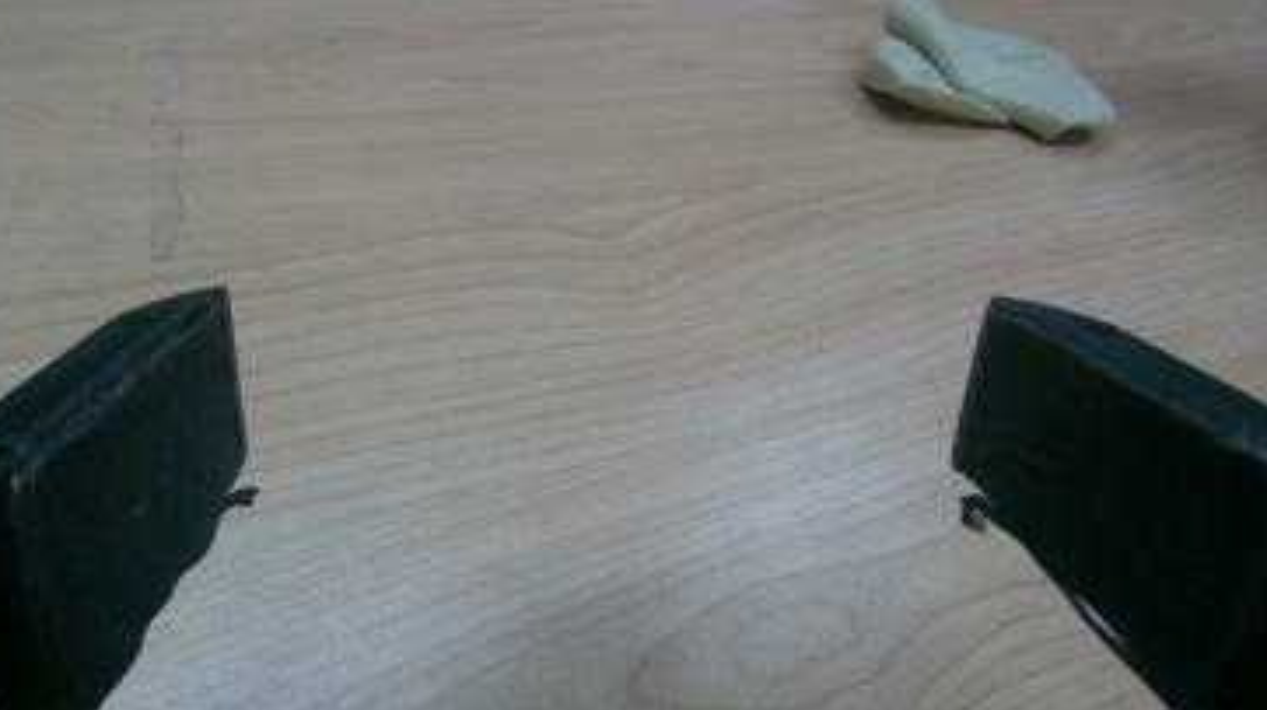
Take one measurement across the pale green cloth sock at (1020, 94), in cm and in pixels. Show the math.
Physical size ≈ 8.2 cm
Edge pixels: (894, 38), (1099, 129)
Apparent size = sqrt((1099 - 894)^2 + (129 - 38)^2) = 224 px
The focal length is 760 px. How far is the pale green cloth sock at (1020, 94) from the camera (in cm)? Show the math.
Depth = focal length * physical size / apparent size = 760 * 8.2 / 224 = 27.8 cm
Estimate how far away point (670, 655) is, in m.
0.131
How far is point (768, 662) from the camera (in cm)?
13.1
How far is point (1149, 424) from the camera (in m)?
0.066
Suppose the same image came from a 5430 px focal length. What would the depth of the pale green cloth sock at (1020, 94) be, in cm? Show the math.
Depth = focal length * physical size / apparent size = 5430 * 8.2 / 224 = 198.8 cm
